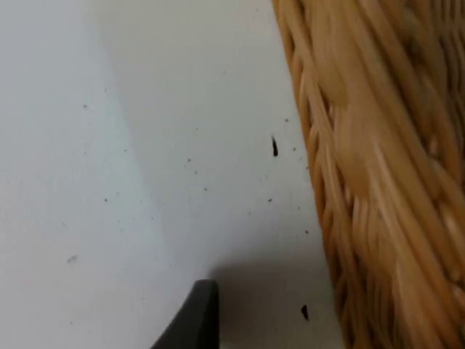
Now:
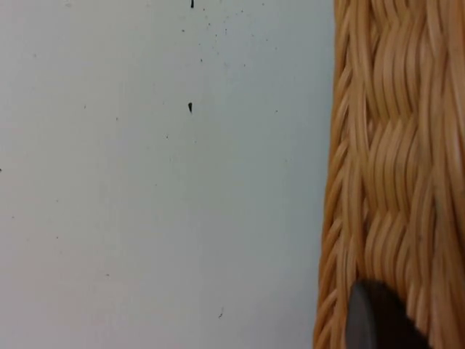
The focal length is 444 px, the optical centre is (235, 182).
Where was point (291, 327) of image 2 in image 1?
out of view
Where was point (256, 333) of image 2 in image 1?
out of view
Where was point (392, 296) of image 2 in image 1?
on the gripper
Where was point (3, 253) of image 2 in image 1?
out of view
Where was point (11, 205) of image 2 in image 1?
out of view
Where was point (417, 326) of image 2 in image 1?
on the gripper
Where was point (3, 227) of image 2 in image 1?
out of view
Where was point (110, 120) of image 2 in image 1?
out of view
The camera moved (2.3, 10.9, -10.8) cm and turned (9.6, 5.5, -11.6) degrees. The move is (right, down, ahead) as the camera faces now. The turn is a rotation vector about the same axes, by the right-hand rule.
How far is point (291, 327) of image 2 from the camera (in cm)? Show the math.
Same point in image 1: out of view, so can't triangulate
Depth by eye ≈ 27.8 cm
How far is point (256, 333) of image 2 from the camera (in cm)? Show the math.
Same point in image 1: out of view, so can't triangulate
Depth by eye ≈ 26.4 cm
